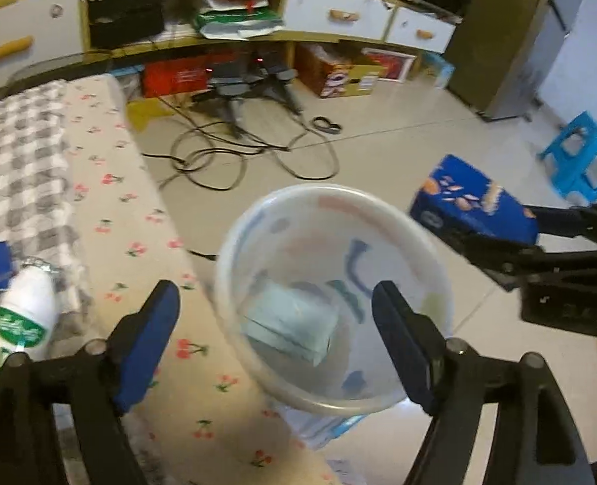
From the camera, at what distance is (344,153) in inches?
31.58

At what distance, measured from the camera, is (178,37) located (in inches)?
23.29

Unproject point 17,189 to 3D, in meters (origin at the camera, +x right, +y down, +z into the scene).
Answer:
(-0.230, -0.035, 0.166)

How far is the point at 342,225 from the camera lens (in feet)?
0.958

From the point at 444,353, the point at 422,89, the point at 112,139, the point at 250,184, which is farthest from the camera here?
the point at 422,89

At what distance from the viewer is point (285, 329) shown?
0.352 m

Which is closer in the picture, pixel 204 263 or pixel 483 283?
pixel 204 263

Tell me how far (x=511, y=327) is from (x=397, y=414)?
1.347 ft

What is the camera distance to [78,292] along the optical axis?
0.488ft

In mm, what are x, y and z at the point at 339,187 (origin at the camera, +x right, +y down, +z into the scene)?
(36, -48, 262)

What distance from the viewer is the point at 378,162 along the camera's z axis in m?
0.823

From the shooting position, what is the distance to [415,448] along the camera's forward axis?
41.9 cm

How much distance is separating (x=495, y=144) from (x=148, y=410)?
157.7cm

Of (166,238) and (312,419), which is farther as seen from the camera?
(312,419)

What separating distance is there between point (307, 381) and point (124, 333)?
0.914 ft

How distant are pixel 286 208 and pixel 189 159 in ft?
1.610

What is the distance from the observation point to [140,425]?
125 millimetres

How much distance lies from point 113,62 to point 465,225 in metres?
0.844

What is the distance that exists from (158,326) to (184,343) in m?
0.080

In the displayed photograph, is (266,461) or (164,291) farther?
(266,461)

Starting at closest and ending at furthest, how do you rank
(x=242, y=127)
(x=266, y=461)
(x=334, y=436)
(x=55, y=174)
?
(x=266, y=461)
(x=55, y=174)
(x=334, y=436)
(x=242, y=127)

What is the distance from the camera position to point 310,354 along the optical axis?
334mm

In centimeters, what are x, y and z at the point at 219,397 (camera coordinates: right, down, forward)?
(-4.1, 8.6, 14.7)
